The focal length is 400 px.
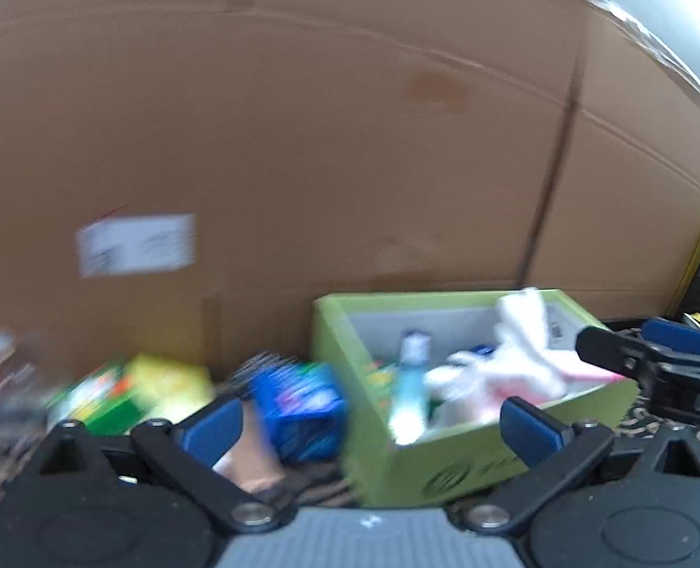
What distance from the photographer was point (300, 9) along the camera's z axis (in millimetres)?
234

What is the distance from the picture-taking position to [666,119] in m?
0.41

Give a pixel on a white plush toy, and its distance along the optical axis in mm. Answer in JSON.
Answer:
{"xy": [510, 361], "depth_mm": 313}

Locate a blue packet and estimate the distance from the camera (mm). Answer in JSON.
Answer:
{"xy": [304, 410], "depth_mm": 257}

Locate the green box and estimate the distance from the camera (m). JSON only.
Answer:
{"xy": [477, 469], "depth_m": 0.247}

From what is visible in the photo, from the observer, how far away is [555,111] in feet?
1.14

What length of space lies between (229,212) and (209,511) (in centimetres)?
25.3

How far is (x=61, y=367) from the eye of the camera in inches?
11.09

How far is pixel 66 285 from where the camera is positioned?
0.26 metres

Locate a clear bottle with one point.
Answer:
[6,377]

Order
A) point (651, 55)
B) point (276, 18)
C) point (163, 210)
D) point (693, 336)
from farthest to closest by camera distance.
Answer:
1. point (651, 55)
2. point (163, 210)
3. point (276, 18)
4. point (693, 336)

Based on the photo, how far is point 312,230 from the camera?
12.53 inches

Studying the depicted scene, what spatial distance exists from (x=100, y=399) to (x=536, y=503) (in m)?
0.26

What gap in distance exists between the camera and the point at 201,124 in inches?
9.84

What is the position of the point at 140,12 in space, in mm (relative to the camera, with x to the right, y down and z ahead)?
(-142, -182, 196)

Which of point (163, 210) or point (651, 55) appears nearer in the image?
point (163, 210)

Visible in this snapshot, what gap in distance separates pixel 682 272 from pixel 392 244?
26.31 inches

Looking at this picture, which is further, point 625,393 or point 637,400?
point 637,400

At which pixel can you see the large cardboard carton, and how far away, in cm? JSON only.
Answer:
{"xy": [315, 139], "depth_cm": 28.5}

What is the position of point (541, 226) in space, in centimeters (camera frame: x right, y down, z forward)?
(21.3, -6.6, 41.0)

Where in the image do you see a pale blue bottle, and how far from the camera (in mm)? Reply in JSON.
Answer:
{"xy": [410, 388], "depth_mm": 291}

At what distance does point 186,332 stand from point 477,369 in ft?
0.80

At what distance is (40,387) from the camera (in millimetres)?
278
